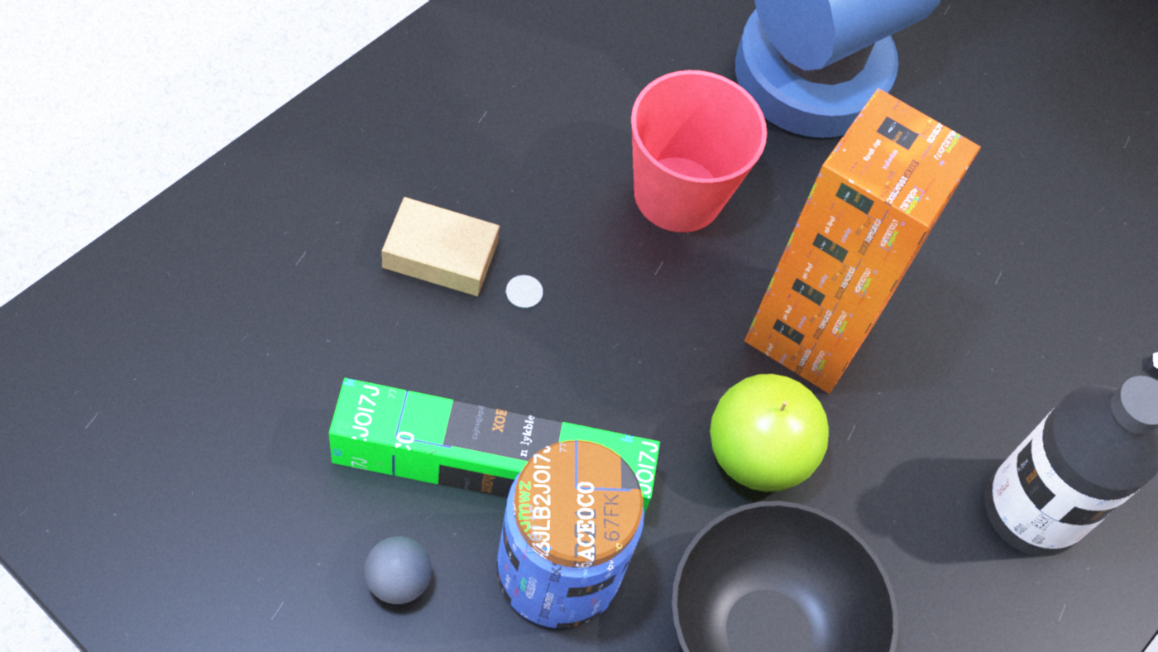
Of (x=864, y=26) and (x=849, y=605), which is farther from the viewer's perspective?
(x=864, y=26)

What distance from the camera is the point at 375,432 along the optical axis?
887 millimetres

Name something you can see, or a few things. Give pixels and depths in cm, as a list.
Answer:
- box (858, 237): 84.3 cm

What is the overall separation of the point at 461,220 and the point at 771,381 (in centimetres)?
23.8

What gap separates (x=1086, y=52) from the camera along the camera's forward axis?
1155 millimetres

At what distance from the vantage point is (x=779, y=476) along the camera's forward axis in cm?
90.3

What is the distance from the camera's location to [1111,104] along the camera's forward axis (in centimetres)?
113.2

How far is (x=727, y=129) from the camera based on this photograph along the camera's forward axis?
102.1 centimetres

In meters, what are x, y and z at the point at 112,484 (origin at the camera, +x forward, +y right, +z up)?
(0.903, -0.286, -0.097)

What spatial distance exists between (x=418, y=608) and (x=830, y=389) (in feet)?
1.010

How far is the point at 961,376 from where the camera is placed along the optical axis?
1.004 metres

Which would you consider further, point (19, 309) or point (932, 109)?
point (932, 109)

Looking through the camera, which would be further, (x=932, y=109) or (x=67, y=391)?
(x=932, y=109)

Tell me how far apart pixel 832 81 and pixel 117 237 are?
51.2 cm

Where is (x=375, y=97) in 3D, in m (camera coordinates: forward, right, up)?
(1.061, -0.146, 0.165)

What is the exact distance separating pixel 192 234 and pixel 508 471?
0.930 feet

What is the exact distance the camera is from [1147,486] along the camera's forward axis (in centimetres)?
98.0

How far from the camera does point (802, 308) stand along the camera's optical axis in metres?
0.928
